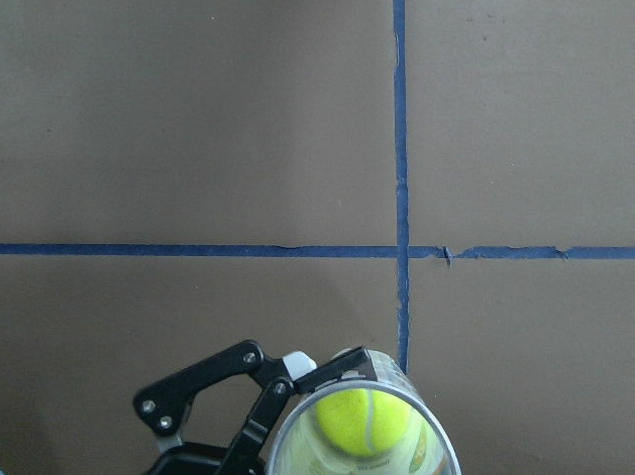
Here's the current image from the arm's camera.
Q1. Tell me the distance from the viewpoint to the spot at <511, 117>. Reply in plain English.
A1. The camera is separated from the spot at <511, 117> by 39.5 cm.

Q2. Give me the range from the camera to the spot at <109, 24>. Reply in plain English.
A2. In this image, the depth of the spot at <109, 24> is roughly 43.5 cm.

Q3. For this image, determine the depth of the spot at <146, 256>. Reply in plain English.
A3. From the lens, the spot at <146, 256> is about 41.4 cm away.

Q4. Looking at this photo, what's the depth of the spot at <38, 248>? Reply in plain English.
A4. The image puts the spot at <38, 248> at a depth of 42.3 cm.

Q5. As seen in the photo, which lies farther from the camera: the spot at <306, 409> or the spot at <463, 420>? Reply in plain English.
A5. Between the spot at <306, 409> and the spot at <463, 420>, the object deeper in the scene is the spot at <463, 420>.

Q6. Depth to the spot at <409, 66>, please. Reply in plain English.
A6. The distance from the camera to the spot at <409, 66> is 40.6 cm.

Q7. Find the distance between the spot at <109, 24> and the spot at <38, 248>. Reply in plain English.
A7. The Euclidean distance from the spot at <109, 24> to the spot at <38, 248> measures 21.7 cm.

